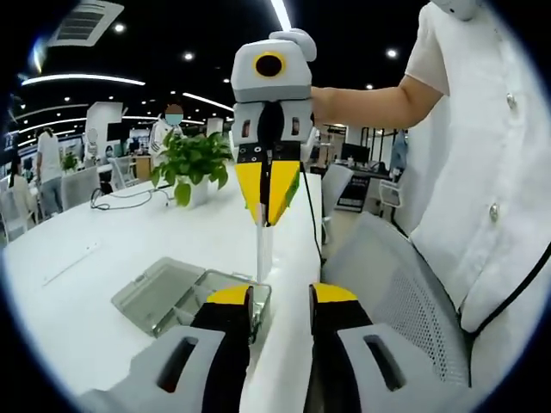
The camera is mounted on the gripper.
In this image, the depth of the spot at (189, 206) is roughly six hundred fifty-eight millimetres.
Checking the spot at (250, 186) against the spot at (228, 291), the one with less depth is the spot at (228, 291).
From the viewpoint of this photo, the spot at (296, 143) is one hundred thirty-nine millimetres away.
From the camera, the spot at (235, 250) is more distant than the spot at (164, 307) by two hundred twenty-five millimetres.
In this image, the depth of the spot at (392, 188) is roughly two thousand one hundred twenty-nine millimetres.
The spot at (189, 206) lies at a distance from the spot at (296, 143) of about six hundred thirty-nine millimetres.
